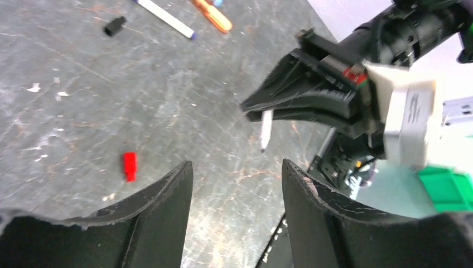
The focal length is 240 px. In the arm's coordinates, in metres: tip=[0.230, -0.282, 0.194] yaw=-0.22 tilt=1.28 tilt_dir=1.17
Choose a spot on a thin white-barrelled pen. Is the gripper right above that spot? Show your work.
Thin white-barrelled pen: pixel (266, 118)
Where the gripper would land: (162, 193)
Gap right in the image ~ 0.067 m
Gap up in the image ~ 0.066 m
Image right, in the arm's axes = (cos(yaw), sin(yaw)) = (cos(-0.22), sin(-0.22)) = (0.976, -0.218)
Image up, in the arm's axes = (-sin(yaw), cos(yaw)) = (0.218, 0.976)
Move = gap right * image right + gap up * image up = 0.067 * (0.976, -0.218) + 0.066 * (0.218, 0.976) = (0.080, 0.050) m
Target = tip + move = (0.230, -0.282) + (0.080, 0.050) = (0.310, -0.232) m
Distance to move = sqrt(0.080**2 + 0.050**2) = 0.094 m
Lined up (within 0.02 m)? 0.094 >= 0.02, so no
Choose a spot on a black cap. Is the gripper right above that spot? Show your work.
Black cap: pixel (112, 28)
Where the gripper would land: (162, 193)
Gap right in the image ~ -0.090 m
Gap up in the image ~ 0.205 m
Image right, in the arm's axes = (cos(yaw), sin(yaw)) = (cos(-0.22), sin(-0.22)) = (0.976, -0.218)
Image up, in the arm's axes = (-sin(yaw), cos(yaw)) = (0.218, 0.976)
Move = gap right * image right + gap up * image up = -0.090 * (0.976, -0.218) + 0.205 * (0.218, 0.976) = (-0.043, 0.220) m
Target = tip + move = (0.230, -0.282) + (-0.043, 0.220) = (0.187, -0.062) m
Distance to move = sqrt((-0.043)**2 + 0.220**2) = 0.224 m
Lined up (within 0.02 m)? 0.224 >= 0.02, so no
